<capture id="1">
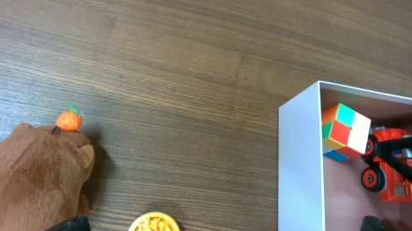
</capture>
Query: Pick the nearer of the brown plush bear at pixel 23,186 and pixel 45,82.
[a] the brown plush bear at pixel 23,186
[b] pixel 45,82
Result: a
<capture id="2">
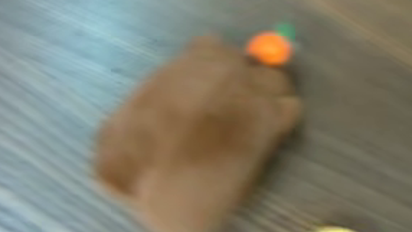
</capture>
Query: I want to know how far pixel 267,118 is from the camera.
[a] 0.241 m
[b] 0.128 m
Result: a
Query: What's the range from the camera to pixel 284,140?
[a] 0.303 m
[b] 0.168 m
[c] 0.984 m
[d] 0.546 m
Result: a
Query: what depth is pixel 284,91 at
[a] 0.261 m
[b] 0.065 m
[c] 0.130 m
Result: a
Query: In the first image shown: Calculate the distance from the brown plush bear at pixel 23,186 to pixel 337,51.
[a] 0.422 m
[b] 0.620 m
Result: a
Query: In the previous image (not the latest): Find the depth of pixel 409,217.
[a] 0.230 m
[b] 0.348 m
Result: b
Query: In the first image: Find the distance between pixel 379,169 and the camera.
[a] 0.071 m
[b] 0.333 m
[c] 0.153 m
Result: b
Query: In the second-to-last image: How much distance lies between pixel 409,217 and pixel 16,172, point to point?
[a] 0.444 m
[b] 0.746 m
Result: a
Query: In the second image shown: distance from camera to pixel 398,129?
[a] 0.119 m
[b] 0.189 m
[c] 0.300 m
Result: c
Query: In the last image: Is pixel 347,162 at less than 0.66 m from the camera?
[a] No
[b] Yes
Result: b
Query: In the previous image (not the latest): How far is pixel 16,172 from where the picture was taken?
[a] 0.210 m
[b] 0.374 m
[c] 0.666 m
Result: a
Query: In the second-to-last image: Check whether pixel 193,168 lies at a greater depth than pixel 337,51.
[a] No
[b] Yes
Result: a
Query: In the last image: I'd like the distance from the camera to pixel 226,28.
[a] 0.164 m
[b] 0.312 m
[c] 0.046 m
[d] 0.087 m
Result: b
